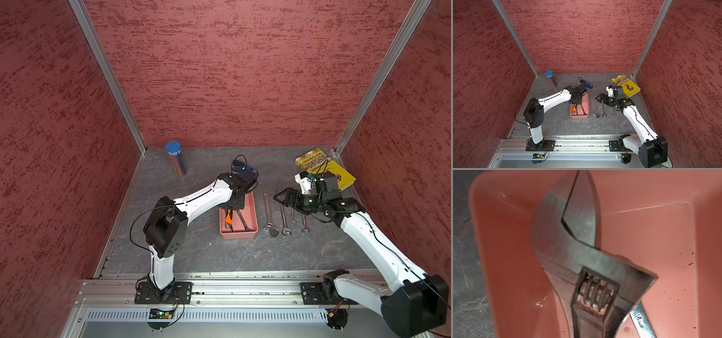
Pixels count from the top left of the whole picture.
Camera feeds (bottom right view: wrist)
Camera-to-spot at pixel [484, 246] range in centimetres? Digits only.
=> 9.3
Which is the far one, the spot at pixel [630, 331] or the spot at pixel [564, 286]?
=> spot at pixel [630, 331]
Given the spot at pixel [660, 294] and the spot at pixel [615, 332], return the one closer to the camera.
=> spot at pixel [615, 332]
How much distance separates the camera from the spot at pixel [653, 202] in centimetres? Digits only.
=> 16.2
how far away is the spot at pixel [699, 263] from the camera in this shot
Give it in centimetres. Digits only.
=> 16.0
